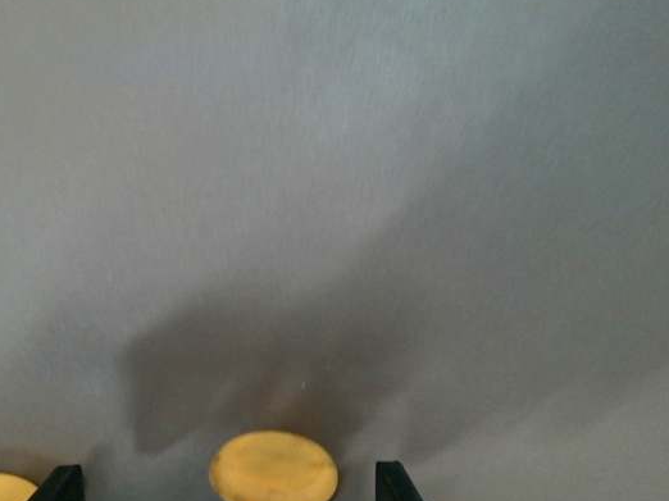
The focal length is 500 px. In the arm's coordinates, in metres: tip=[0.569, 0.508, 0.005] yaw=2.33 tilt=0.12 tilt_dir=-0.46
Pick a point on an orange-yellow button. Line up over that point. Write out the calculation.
Orange-yellow button: pixel (273, 479)
Going straight down, the gripper lands at: (230, 472)
Offset right in the image ≈ 0.016 m
Offset up in the image ≈ 0.010 m
Image right, in the arm's axes = (cos(yaw), sin(yaw)) = (cos(2.33), sin(2.33)) = (-0.688, 0.725)
Image up, in the arm's axes = (-sin(yaw), cos(yaw)) = (-0.725, -0.688)
Move = offset right * image right + offset up * image up = 0.016 * (-0.688, 0.725) + 0.010 * (-0.725, -0.688) = (-0.018, 0.005) m
New position = tip + move = (0.569, 0.508) + (-0.018, 0.005) = (0.551, 0.513) m
Distance to move = sqrt((-0.018)^2 + 0.005^2) = 0.019 m
Already lined up (within 0.02 m)? 0.019 < 0.02, so yes
